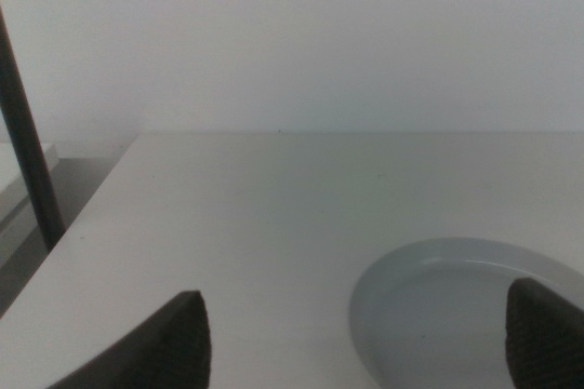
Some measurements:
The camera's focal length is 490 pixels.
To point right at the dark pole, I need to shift 10 inches to the left and 0 inches up.
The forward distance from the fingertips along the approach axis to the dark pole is 10 inches.
